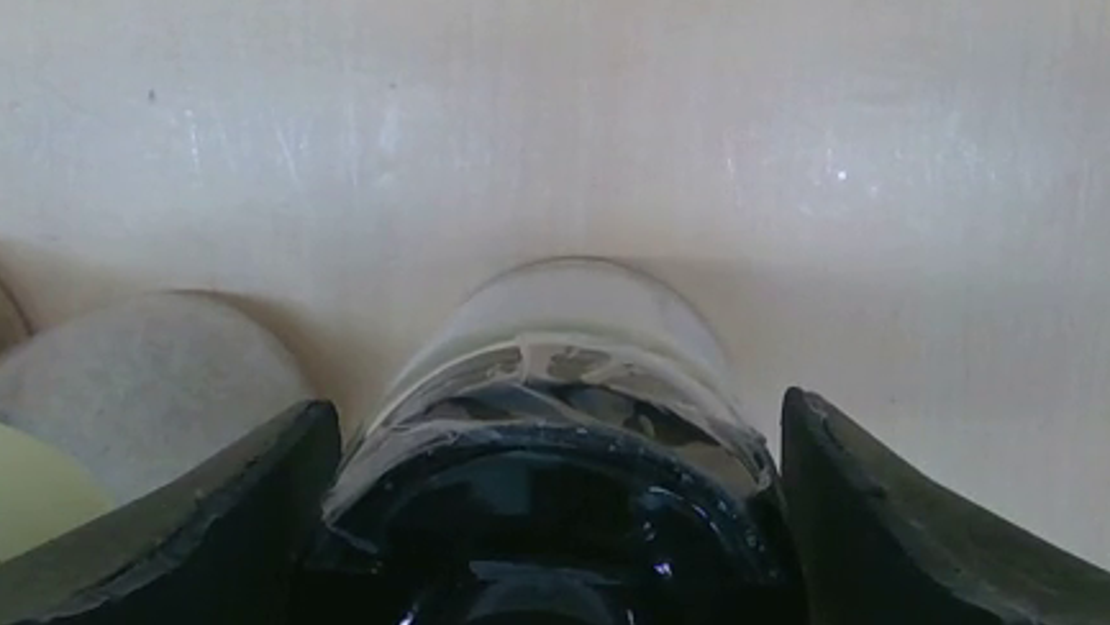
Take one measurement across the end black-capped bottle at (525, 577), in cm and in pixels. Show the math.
True span ≈ 5.1 cm
Opposite edges: (298, 577), (798, 577)
Span in pixels = 798 − 298 = 500 px
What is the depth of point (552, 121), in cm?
20.6
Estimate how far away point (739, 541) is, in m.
0.101
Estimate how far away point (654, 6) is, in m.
0.203
